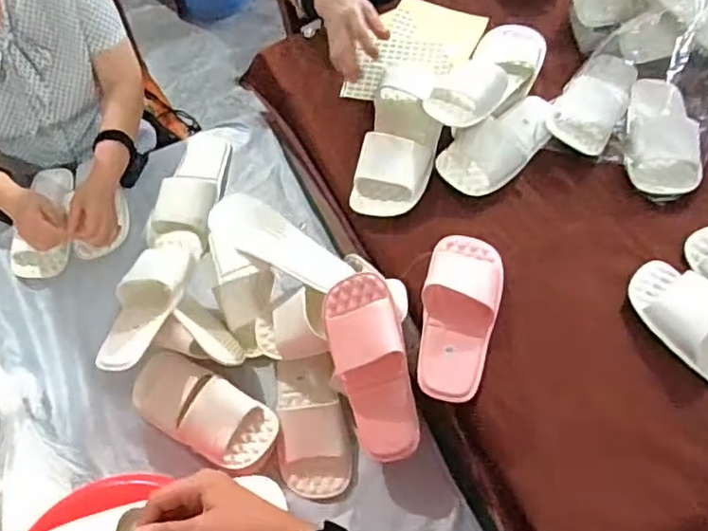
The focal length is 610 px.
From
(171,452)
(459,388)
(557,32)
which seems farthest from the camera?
(557,32)

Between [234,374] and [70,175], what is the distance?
0.516m

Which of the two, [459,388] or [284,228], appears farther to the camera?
[284,228]

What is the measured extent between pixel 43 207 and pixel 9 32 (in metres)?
0.297

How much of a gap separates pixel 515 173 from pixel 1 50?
865mm

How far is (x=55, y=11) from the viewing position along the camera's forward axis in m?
1.028

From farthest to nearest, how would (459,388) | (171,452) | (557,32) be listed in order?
(557,32), (171,452), (459,388)

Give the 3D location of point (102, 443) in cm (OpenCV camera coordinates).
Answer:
(-36.4, 25.8, 88.3)

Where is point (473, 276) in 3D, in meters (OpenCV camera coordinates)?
(0.161, 0.015, 0.833)

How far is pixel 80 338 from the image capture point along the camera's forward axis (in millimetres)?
962

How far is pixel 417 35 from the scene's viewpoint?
3.614ft

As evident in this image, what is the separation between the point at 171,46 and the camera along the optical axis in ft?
7.648

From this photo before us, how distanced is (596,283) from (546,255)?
0.077m

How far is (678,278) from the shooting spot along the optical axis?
0.819 meters

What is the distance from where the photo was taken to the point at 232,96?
2.152m

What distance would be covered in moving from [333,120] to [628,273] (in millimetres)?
529

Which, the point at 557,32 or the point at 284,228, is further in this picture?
the point at 557,32

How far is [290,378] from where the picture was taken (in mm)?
897

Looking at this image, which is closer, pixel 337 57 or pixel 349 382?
pixel 349 382

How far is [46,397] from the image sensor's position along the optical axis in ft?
2.958

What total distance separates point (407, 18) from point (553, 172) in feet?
1.355

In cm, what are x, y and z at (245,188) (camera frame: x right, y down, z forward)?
(-19.7, -14.0, 110.6)

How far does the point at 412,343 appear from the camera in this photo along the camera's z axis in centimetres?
82.5
